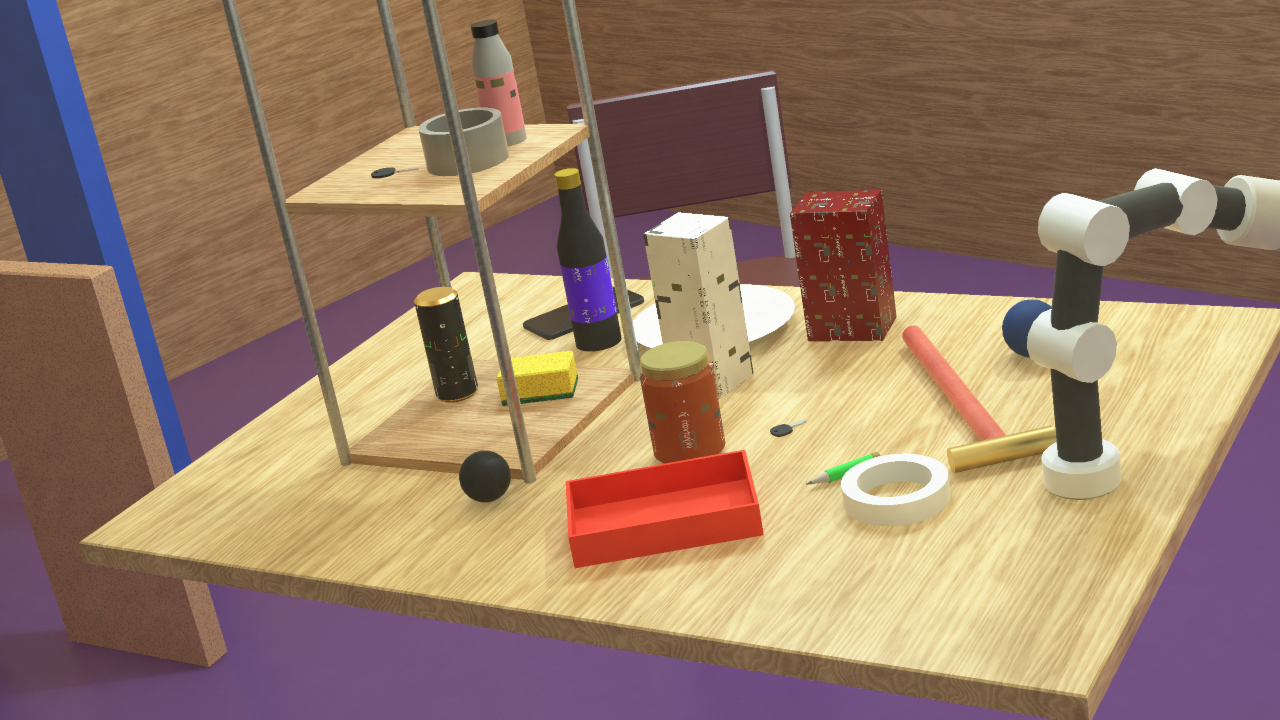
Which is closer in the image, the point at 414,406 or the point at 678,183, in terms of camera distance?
the point at 414,406

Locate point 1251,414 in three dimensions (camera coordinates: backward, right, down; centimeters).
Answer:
(-387.7, 126.6, 11.3)

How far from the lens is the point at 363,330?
203.62 inches

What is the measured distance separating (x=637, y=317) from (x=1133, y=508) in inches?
31.37

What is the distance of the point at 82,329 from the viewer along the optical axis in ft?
11.103

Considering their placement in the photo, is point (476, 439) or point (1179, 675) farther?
point (1179, 675)

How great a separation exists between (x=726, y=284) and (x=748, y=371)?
0.394ft

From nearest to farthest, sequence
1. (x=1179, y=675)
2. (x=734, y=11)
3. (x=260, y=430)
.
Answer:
(x=260, y=430) < (x=1179, y=675) < (x=734, y=11)

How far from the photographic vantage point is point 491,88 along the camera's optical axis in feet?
6.888

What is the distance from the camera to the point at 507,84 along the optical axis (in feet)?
6.900

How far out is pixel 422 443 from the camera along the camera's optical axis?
2.185 metres

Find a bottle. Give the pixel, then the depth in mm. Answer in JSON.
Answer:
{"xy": [496, 79], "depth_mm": 2095}

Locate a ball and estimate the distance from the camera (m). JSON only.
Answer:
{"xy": [484, 476], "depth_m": 2.015}

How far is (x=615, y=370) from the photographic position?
2.286m

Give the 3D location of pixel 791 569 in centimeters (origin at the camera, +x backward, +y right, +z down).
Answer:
(-181.0, 14.6, 20.2)

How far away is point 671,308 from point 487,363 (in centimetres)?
30.8

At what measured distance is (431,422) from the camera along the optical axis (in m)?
2.235

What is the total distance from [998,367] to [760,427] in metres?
0.286

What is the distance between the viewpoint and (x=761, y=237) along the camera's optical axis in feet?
17.457
